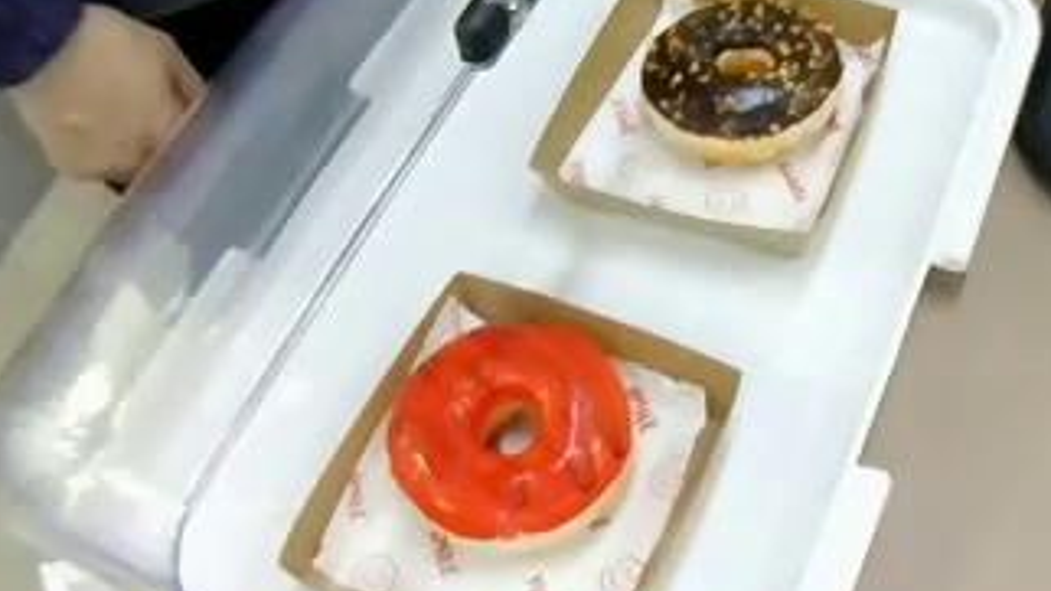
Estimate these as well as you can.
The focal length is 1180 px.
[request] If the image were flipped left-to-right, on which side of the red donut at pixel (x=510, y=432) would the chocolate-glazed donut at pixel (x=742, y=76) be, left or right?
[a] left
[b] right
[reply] a
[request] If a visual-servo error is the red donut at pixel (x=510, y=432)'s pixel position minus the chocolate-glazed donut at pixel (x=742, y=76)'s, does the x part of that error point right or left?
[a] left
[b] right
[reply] a
